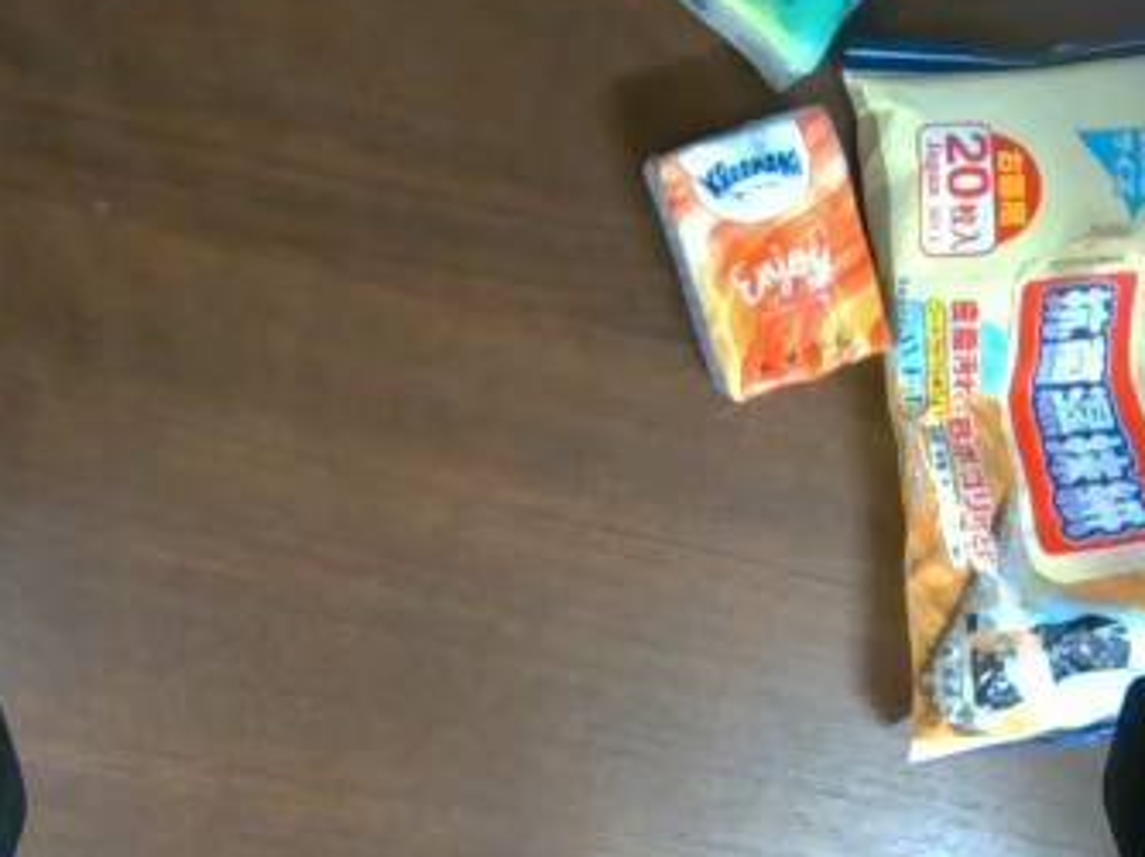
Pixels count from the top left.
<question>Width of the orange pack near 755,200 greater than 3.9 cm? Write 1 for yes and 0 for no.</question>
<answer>1</answer>
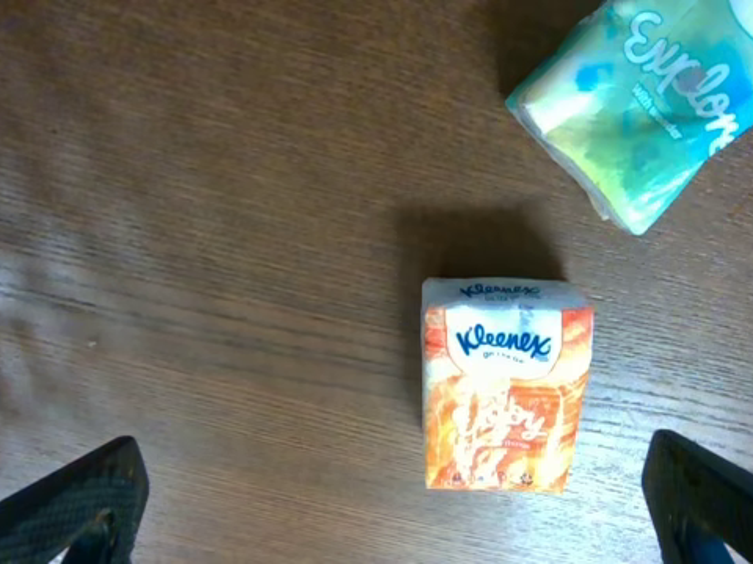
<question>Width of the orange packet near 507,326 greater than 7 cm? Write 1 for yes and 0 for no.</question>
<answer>0</answer>
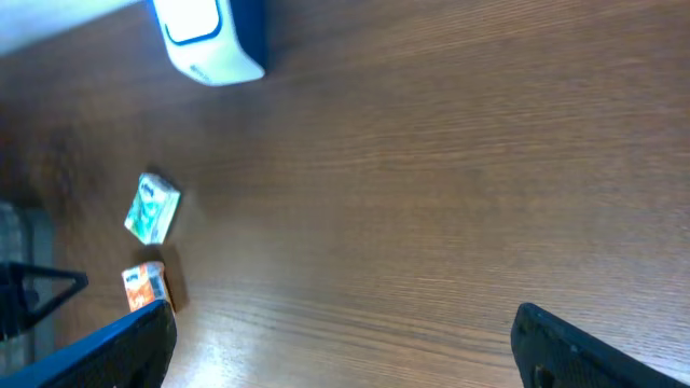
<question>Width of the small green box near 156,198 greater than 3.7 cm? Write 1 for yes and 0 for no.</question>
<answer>1</answer>
